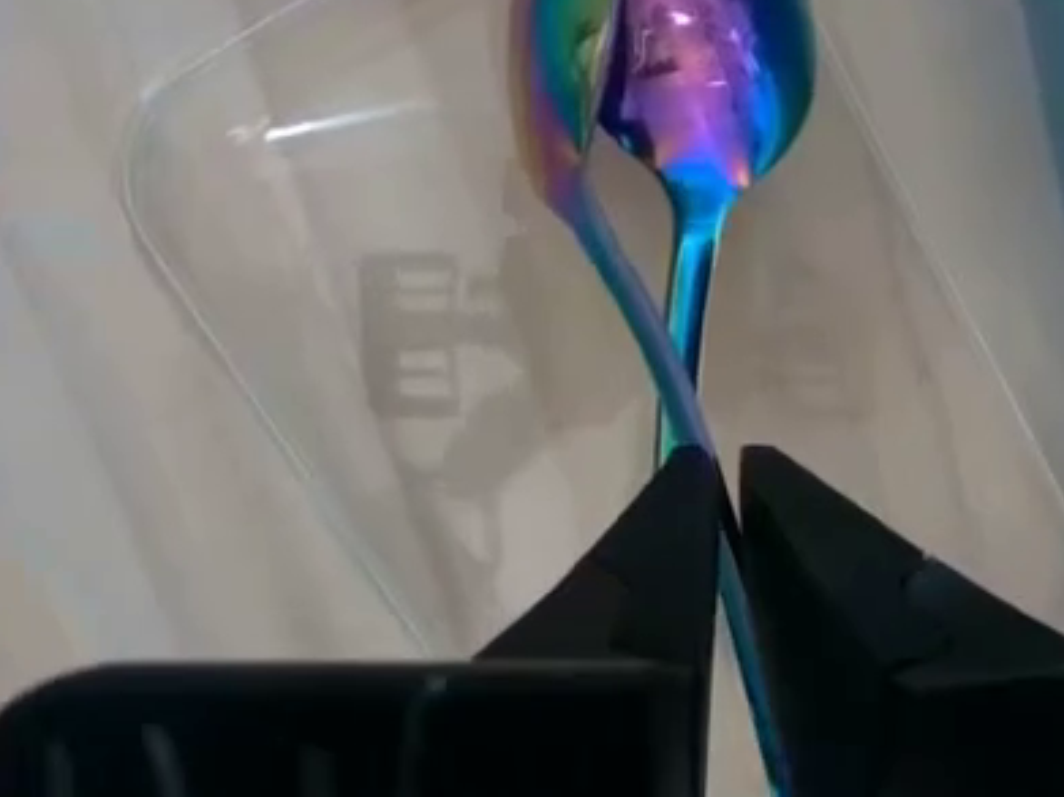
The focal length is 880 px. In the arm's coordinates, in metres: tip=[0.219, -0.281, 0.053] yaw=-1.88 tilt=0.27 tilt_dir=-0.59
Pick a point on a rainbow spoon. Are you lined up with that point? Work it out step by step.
Rainbow spoon: at (676, 23)
Spot straight below the gripper: (690, 395)
Error right in the picture: about -0.007 m
Error up in the picture: about 0.055 m
Picture right, in the arm's axes = (cos(yaw), sin(yaw)) = (cos(-1.88), sin(-1.88)) = (-0.304, -0.953)
Picture up, in the arm's axes = (-sin(yaw), cos(yaw)) = (0.953, -0.304)
Move = error right * picture right + error up * picture up = -0.007 * (-0.304, -0.953) + 0.055 * (0.953, -0.304) = (0.055, -0.010) m
Goal = tip + move = (0.219, -0.281) + (0.055, -0.010) = (0.274, -0.291) m
Distance to move = sqrt(0.055^2 + (-0.010)^2) = 0.056 m
Lined up (within 0.02 m)? 0.056 >= 0.02, so no
